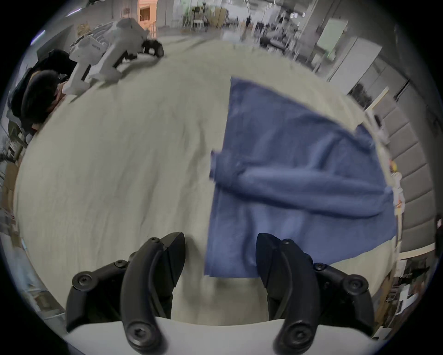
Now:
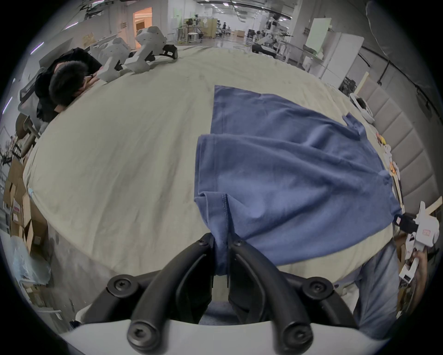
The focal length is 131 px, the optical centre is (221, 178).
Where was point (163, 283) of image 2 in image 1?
on the gripper
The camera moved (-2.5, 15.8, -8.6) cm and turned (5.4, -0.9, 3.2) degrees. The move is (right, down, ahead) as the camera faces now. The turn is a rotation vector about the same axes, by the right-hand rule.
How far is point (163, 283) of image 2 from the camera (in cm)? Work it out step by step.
Match in image 1: it moves with the camera, so can't triangulate
Estimated depth ~ 4.4 cm
